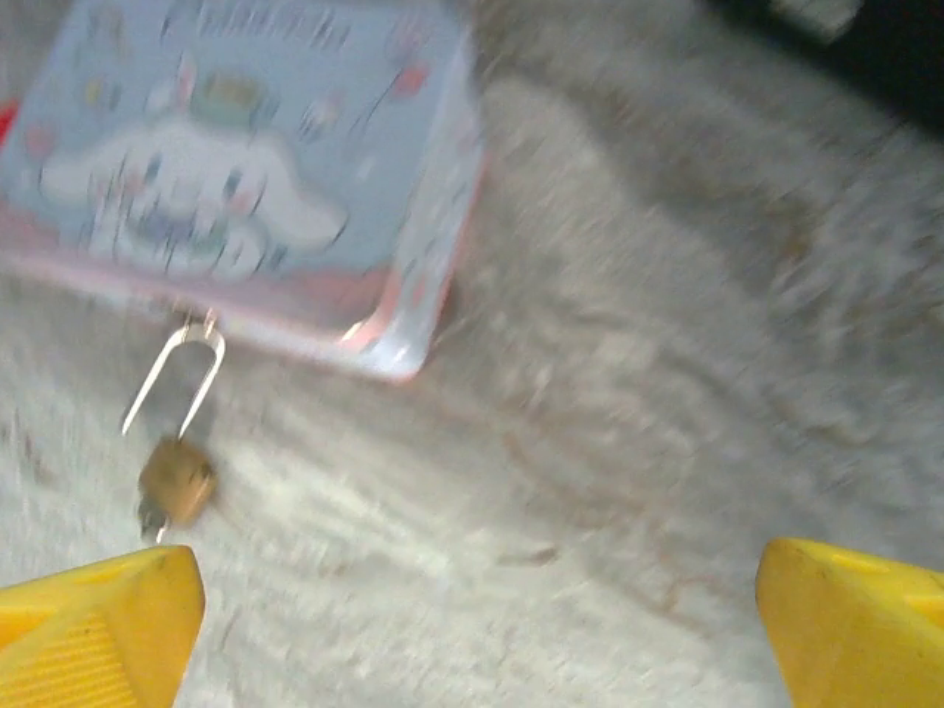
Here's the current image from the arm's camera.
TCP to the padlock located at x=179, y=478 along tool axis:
12.5cm
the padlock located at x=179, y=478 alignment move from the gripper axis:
Left: 12.6cm / down: 8.1cm
